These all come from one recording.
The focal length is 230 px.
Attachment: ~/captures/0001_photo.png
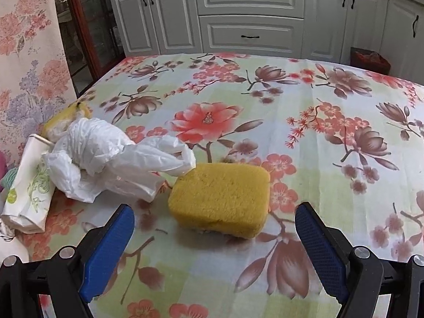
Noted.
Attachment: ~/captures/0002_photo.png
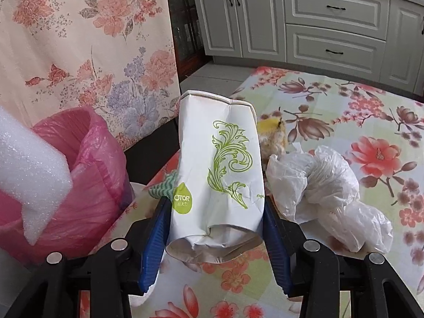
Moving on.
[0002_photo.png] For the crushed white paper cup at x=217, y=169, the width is four centimetres.
